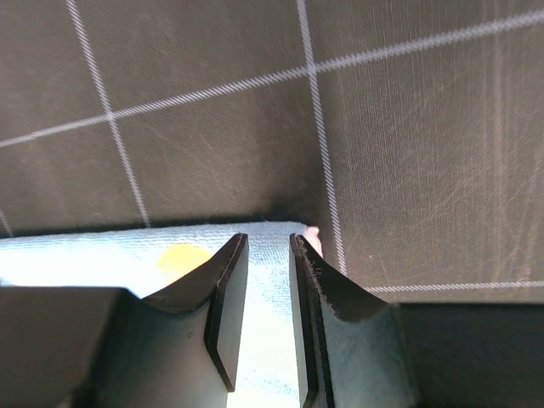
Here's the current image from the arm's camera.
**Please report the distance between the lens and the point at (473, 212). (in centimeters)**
about 14.2 cm

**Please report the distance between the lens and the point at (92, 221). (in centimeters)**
about 19.7 cm

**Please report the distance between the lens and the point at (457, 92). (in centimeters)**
about 12.7 cm

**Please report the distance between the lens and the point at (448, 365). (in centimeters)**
about 3.0 cm

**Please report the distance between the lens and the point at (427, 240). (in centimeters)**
about 15.1 cm

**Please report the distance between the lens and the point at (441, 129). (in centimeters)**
about 13.4 cm

